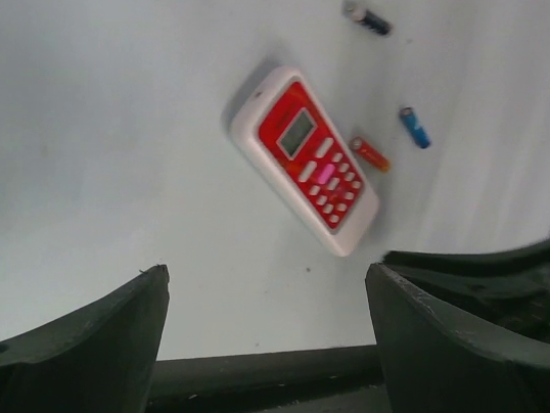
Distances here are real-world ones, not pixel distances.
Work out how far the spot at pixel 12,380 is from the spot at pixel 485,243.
about 20.4 inches
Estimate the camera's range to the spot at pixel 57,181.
about 6.5 inches
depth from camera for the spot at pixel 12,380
about 2.3 inches
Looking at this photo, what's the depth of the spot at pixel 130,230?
about 7.5 inches
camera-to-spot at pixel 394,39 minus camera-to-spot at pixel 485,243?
about -7.5 inches
